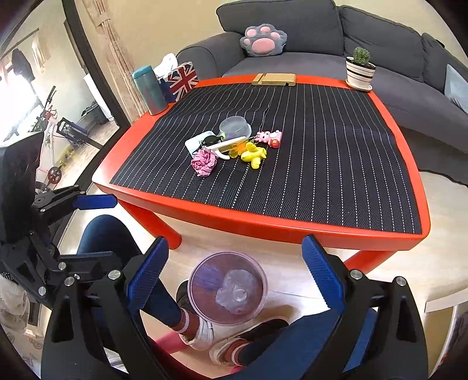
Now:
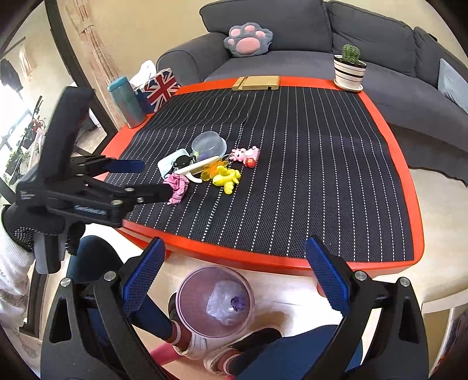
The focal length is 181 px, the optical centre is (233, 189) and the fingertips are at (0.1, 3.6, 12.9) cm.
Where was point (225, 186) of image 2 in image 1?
[252, 162]
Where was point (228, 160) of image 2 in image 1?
[254, 142]
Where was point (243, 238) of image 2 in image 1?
[271, 206]
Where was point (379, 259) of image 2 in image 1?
[391, 229]
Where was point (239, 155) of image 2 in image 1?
[264, 137]
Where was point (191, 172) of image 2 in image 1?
[220, 150]
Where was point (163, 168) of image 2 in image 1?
[190, 146]
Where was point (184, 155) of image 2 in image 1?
[211, 135]
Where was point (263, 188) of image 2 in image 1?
[287, 165]
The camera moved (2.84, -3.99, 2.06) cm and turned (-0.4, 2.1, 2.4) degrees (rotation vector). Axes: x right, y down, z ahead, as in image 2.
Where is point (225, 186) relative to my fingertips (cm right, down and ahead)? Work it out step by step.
Match in image 1: (252, 162)
Lens distortion: small
Corrected for the turn = (252, 162) rotated by (0.4, -2.1, -2.4) degrees = (244, 160)
Disparity in y = 160 - 186 = -26 px
Pixels from centre = 160 - 189 = -29 px
Depth = (focal length * move down - pixels from centre * move ahead) / disparity = (181 * (-3.99) - (-29) * 2.06) / (-26) = (-722.19 - (-59.74)) / (-26) = -662.45 / (-26) = 25.5 cm
Right of the camera = (x - centre x) * depth / focal length = (225 - 233) * 25.5 / 181 = -1.1 cm
Down from the camera = (y - centre y) * depth / focal length = (186 - 189) * 25.5 / 181 = -0.4 cm
From the fingertips = (right, down, depth) - fingertips = (-1.1, -0.4, 25.5) - (0.1, 3.6, 12.9) = (-1.2, -4.0, 12.6) cm
Between the fingers? no
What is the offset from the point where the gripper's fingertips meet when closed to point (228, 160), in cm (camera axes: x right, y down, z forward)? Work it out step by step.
Match in image 1: (254, 142)
Lens distortion: too large to triangulate
Estimated depth: about 28.5 cm
Right of the camera = (x - centre x) * depth / focal length = (228 - 233) * 28.5 / 181 = -0.8 cm
Down from the camera = (y - centre y) * depth / focal length = (160 - 189) * 28.5 / 181 = -4.6 cm
From the fingertips = (right, down, depth) - fingertips = (-0.8, -4.6, 28.5) - (0.1, 3.6, 12.9) = (-0.9, -8.2, 15.6) cm
Between the fingers? no
